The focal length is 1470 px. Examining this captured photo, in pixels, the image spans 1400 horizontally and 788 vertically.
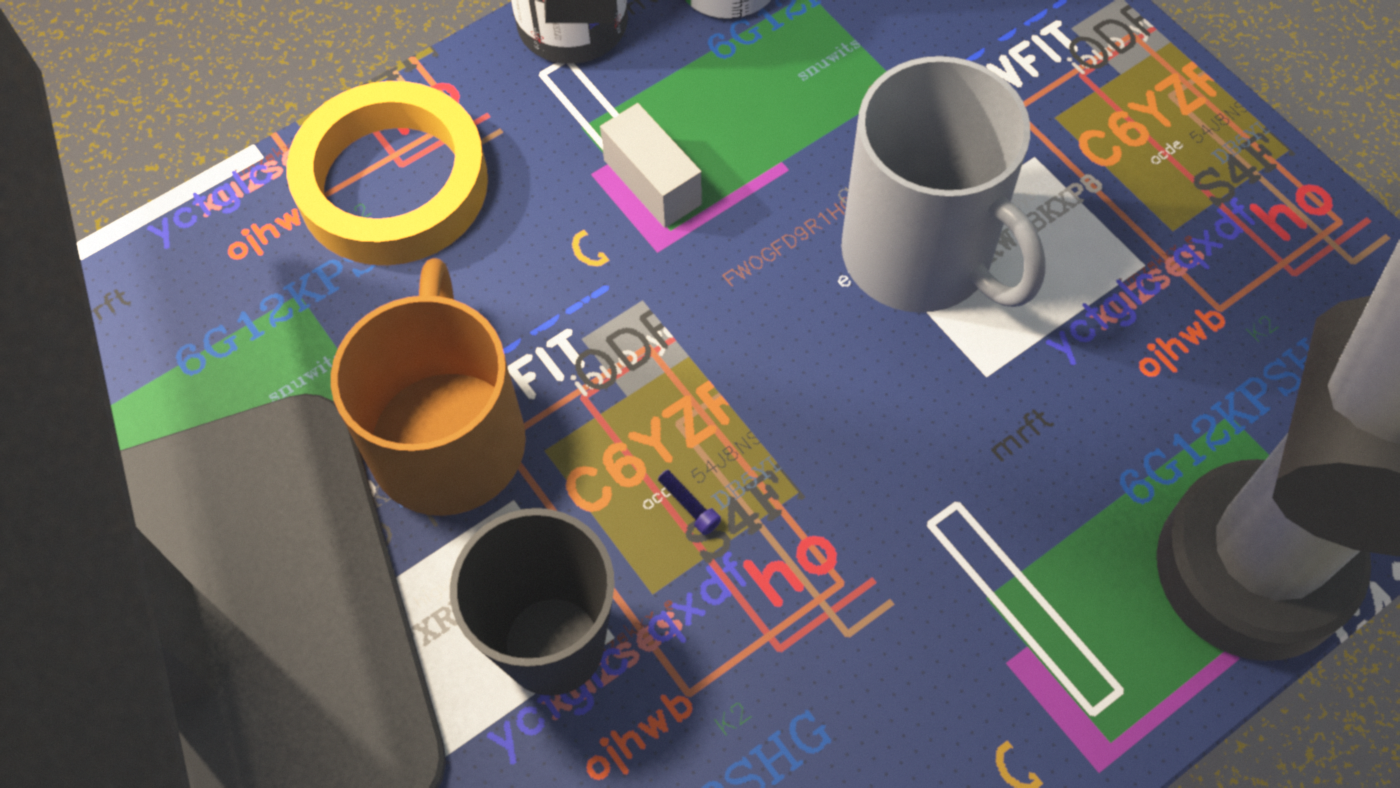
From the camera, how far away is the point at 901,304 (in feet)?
2.504

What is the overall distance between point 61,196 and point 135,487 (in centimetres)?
15.0

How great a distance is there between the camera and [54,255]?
601 millimetres

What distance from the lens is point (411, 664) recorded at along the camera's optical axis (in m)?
0.677

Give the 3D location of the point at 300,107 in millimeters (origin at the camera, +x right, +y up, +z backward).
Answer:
(-429, 308, -1582)

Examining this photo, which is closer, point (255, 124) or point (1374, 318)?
point (1374, 318)

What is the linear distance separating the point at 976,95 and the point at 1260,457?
0.227 m

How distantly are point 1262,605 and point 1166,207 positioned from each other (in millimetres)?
238

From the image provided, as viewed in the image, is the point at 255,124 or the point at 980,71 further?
the point at 255,124

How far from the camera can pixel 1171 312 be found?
76.6cm

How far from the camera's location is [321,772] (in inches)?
25.81

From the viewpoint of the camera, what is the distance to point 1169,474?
72.5 centimetres

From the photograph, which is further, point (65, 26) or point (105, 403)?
point (65, 26)

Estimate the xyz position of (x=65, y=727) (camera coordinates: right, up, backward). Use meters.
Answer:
(-0.187, -0.098, -0.433)

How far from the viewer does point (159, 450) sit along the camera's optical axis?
727mm

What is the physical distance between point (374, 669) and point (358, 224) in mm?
235

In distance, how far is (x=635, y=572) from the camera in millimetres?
706

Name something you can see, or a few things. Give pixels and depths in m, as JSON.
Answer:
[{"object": "mug", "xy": [938, 149], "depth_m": 0.767}]
